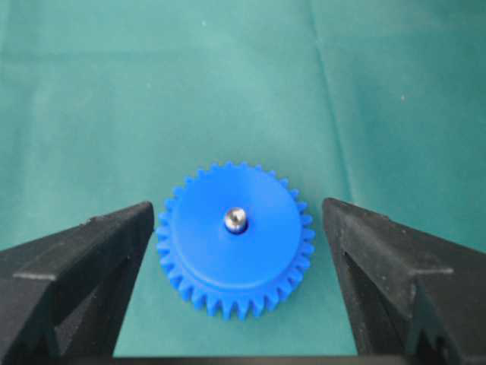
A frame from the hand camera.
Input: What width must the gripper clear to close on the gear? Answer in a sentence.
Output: My estimate is 91 mm.
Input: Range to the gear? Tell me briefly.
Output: 270 mm, roughly.
